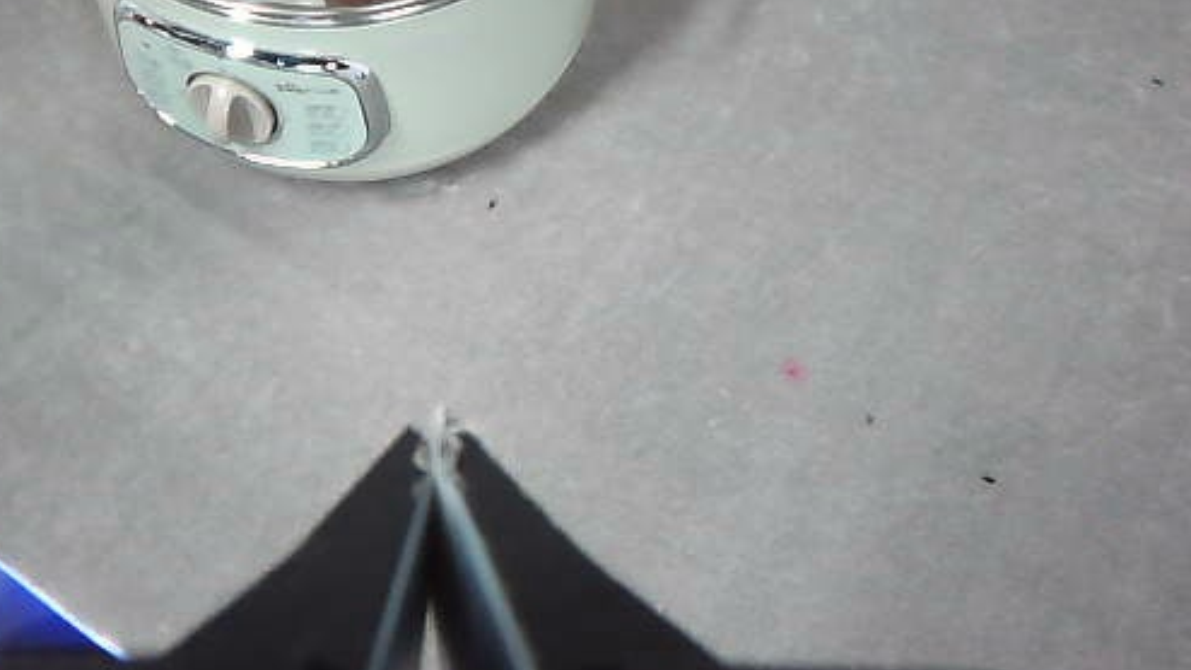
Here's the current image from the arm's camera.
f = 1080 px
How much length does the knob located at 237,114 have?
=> about 4.0 centimetres
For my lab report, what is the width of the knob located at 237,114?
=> about 2.5 centimetres
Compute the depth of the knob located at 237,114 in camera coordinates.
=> about 44.6 centimetres
